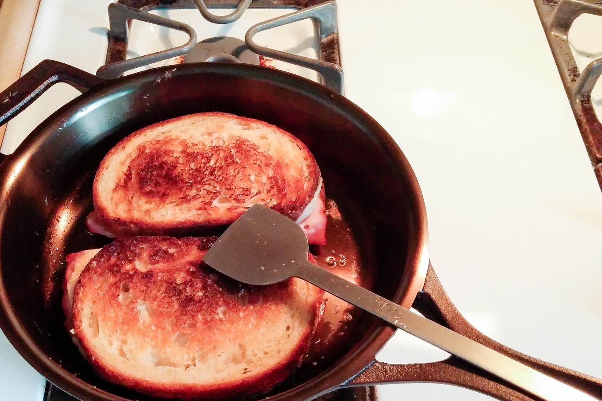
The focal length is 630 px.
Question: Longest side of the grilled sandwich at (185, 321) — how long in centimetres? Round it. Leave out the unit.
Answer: 15

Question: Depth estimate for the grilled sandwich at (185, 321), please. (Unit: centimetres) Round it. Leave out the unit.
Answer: 38

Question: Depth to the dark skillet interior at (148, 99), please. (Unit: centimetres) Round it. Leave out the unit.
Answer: 45

